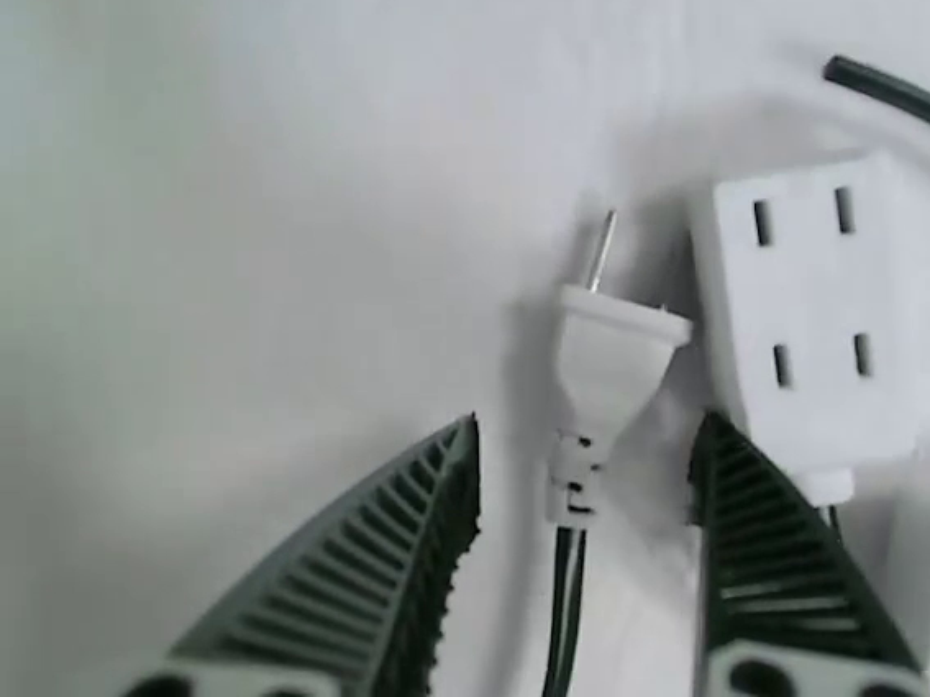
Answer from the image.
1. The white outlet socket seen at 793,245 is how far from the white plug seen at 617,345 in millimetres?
33
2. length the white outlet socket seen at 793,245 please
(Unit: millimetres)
56
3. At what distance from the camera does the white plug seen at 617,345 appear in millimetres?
129
